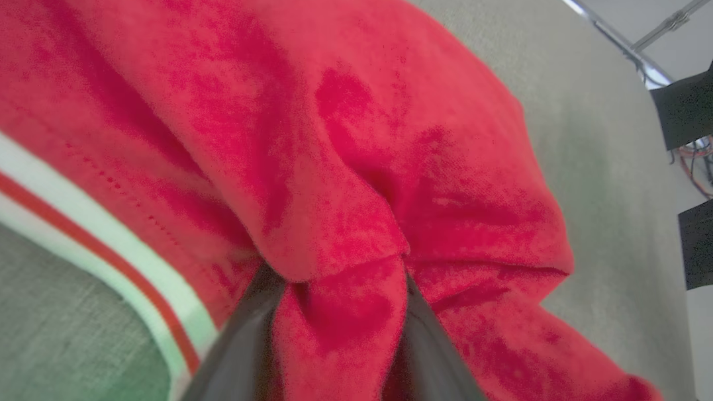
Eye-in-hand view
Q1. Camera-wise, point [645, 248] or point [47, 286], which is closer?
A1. Point [47, 286]

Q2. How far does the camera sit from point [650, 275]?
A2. 0.232 meters

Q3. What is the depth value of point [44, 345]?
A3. 0.074 meters

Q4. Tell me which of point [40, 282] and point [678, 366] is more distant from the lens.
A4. Point [678, 366]

